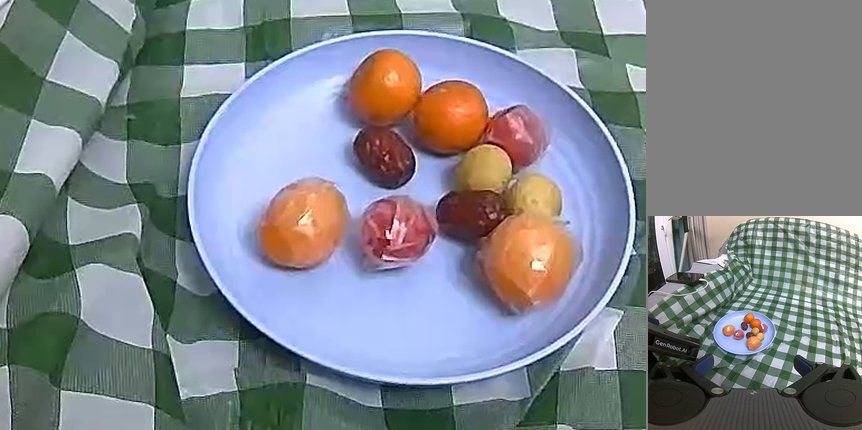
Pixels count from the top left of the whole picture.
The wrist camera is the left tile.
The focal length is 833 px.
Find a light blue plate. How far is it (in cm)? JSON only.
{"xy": [396, 329], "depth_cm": 33.6}
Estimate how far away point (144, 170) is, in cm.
39.8
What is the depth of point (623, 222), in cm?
32.9
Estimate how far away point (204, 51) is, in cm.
45.0
